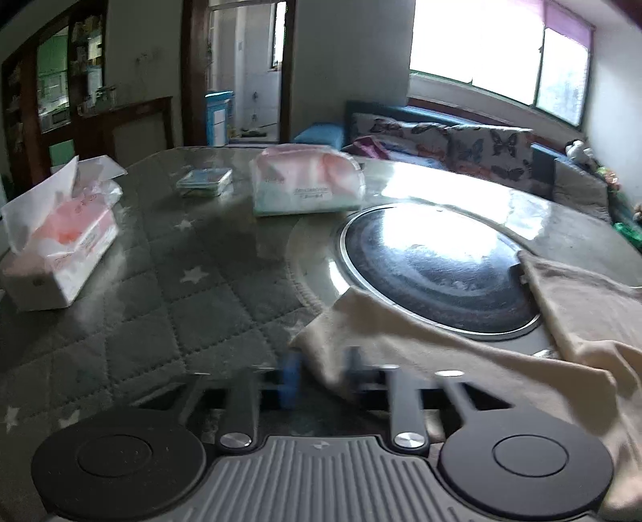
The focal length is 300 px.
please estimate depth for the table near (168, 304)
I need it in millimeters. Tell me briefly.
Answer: Estimated at 208 mm.
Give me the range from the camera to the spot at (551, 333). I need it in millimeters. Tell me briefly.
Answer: Estimated at 212 mm.
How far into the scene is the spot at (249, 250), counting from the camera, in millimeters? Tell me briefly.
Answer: Approximately 274 mm.
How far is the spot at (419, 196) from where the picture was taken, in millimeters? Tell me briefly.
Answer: The spot at (419, 196) sits about 426 mm away.
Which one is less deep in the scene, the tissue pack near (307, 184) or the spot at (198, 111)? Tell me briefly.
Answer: The tissue pack near (307, 184), I think.
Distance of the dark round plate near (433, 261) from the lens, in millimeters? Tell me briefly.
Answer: Around 289 mm.
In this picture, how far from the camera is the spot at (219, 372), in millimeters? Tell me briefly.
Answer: The spot at (219, 372) sits about 167 mm away.
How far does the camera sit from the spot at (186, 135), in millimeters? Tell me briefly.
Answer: 2009 mm.
